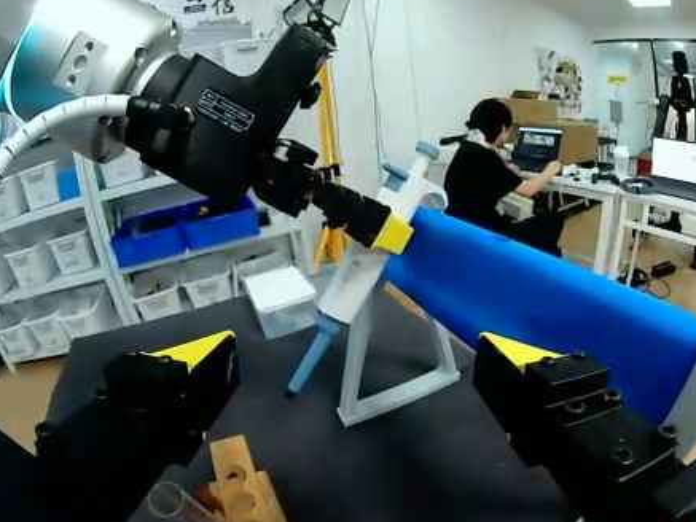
| lens-to-spot at pixel <408, 166> distance (m) | 2.7 |
| point-to-point distance the spot at pixel <472, 352>–the blue bar located at <543, 301> (m) | 0.4 |
| the spot at pixel <241, 215>–the spot at pixel <443, 319> distance (m) | 1.6 |
| range the pipette located at <338, 292> to the spot at pixel <86, 242> (m) | 1.9 |
| the spot at pixel <241, 215> distance to camera (m) | 1.7 |
| the spot at pixel <86, 242> observed depth (m) | 1.5 |
| the spot at pixel <344, 139> depth (from camera) (m) | 2.4 |
| estimated depth of the spot at pixel <443, 319> (m) | 0.2 |
